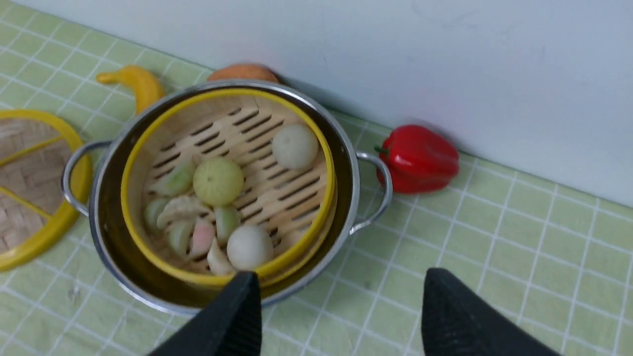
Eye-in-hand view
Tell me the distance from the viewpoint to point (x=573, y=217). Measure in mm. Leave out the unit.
517

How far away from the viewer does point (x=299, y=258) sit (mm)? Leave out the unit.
437

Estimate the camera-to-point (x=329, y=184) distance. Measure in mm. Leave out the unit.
446

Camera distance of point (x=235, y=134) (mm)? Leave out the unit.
506

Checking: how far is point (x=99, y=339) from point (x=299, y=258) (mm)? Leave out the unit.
232

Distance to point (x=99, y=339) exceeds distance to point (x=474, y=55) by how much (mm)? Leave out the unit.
62

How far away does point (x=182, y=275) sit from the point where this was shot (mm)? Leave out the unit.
425

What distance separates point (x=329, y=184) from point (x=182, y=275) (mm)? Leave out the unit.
165

